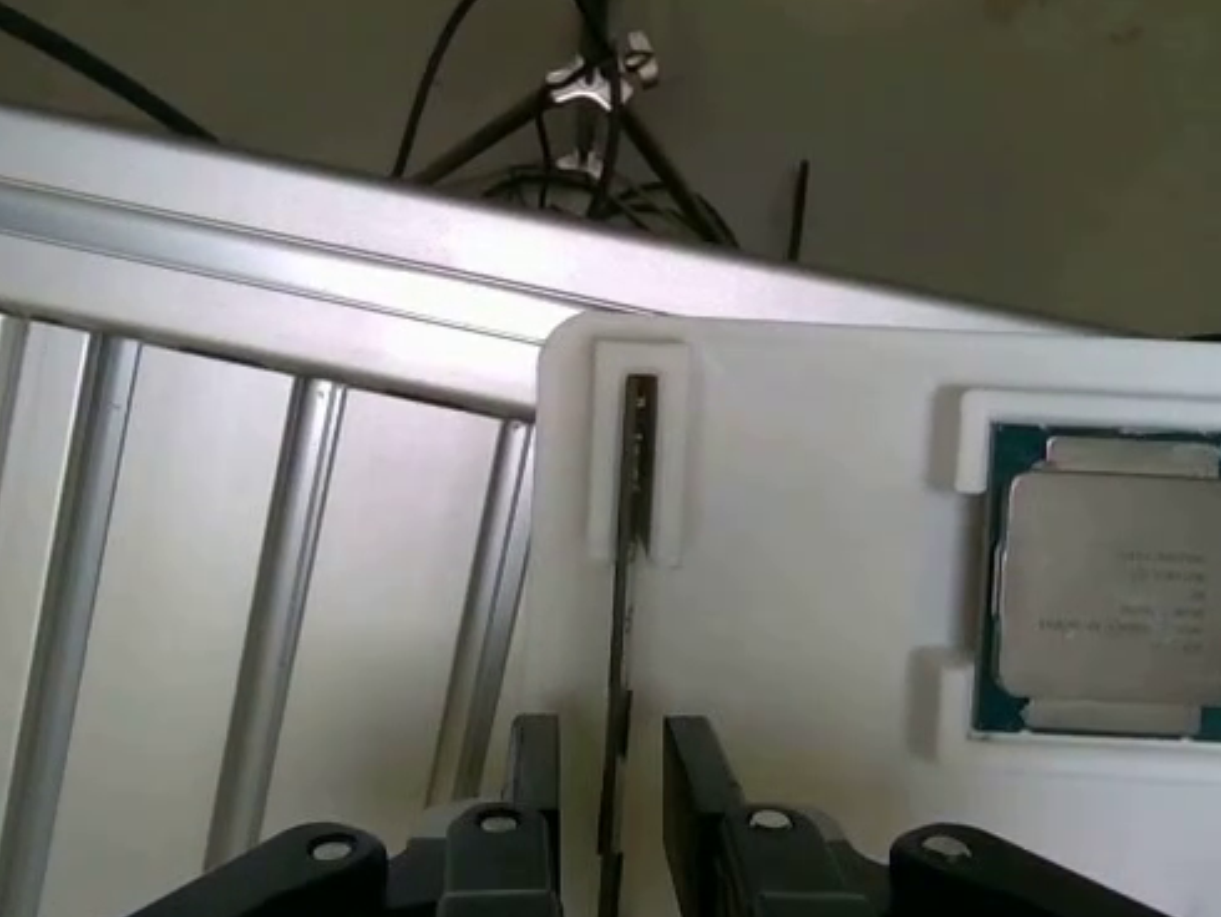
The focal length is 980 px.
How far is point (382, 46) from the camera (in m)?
1.030
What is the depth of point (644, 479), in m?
0.156
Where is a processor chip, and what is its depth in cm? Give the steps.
Pixel: (1125, 534)
Opposite edges: (1114, 734), (1127, 435)
Apparent size = √((1127 - 1114)² + (734 - 435)²) = 299 px
Actual size ≈ 5.0 cm
Distance = focal length · actual size / apparent size = 980 · 5.0 / 299 = 16.4 cm
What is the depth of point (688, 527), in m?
0.174
